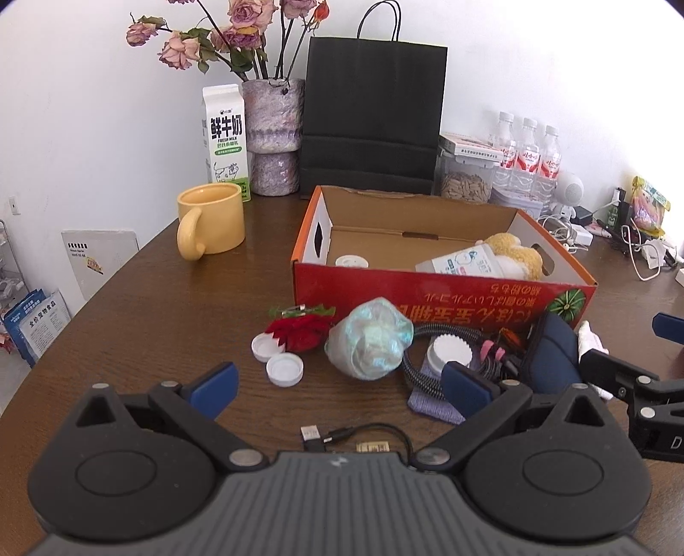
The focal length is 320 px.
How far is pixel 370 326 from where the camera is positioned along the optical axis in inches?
9.04

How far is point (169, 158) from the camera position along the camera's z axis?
696mm

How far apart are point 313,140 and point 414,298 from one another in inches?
16.18

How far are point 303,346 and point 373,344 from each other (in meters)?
0.065

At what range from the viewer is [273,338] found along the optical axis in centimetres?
25.3

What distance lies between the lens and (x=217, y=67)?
566mm

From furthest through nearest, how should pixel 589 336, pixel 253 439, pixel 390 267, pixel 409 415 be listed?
pixel 390 267, pixel 589 336, pixel 409 415, pixel 253 439

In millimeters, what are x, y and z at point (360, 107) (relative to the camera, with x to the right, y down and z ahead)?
(37, -323, 514)

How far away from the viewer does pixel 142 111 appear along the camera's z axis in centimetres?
62.5

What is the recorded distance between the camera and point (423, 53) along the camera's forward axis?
1.440ft

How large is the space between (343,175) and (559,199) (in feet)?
1.683

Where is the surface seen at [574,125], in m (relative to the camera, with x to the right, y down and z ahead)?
(0.562, -0.385, 0.540)

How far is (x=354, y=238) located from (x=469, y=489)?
1.434ft

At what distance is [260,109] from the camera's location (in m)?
0.512

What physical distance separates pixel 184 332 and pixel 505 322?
32.7 cm

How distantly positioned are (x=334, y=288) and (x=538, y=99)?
26.41 inches

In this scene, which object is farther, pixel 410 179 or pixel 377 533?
pixel 410 179

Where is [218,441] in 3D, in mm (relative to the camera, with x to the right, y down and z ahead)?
(-28, 36, 63)

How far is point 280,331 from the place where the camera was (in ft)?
0.829

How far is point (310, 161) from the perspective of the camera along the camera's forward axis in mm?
578

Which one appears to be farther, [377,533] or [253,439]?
[253,439]

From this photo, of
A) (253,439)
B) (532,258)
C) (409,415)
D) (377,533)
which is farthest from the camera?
(532,258)

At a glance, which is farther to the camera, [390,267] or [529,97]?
[529,97]
